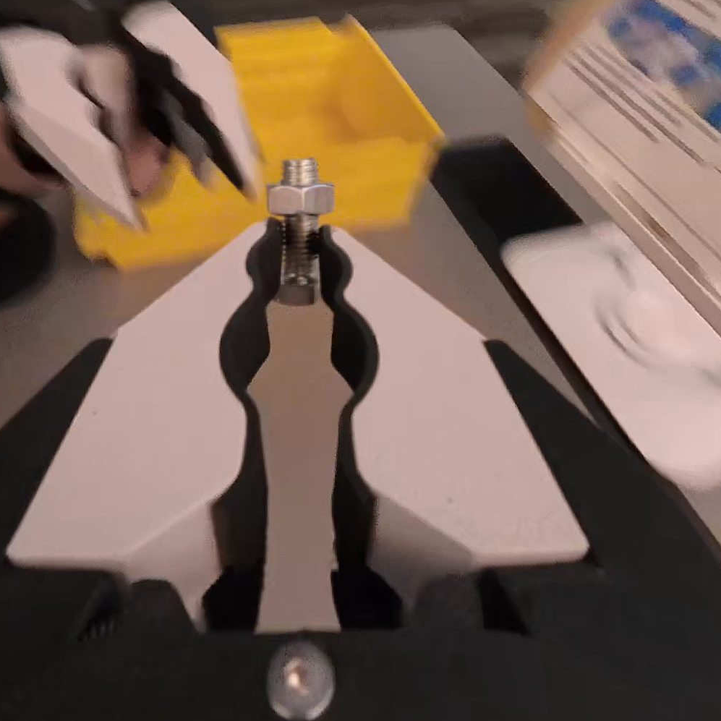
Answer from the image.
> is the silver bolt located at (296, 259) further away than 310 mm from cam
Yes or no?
No.
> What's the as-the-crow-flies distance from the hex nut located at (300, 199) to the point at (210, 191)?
320 mm.
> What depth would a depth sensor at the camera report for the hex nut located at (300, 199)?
135 mm.
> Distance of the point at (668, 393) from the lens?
461 mm.
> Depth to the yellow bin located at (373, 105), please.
551 mm.
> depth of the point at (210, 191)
424 mm.
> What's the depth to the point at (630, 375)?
466 mm.
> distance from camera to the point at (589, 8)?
387 mm.
